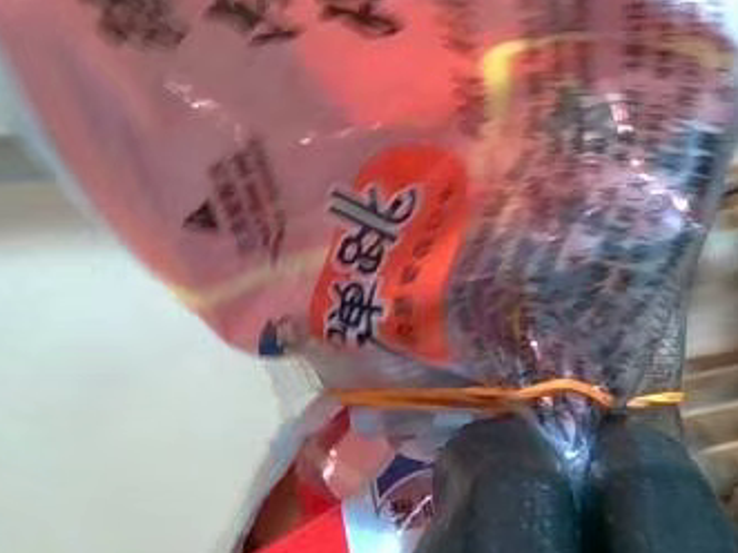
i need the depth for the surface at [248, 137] about 10.9 centimetres
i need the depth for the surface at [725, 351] about 78.5 centimetres
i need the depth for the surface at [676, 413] about 9.6 centimetres
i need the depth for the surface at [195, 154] about 11.2 centimetres
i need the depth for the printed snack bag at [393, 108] about 10.3 centimetres
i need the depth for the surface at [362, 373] about 11.0 centimetres
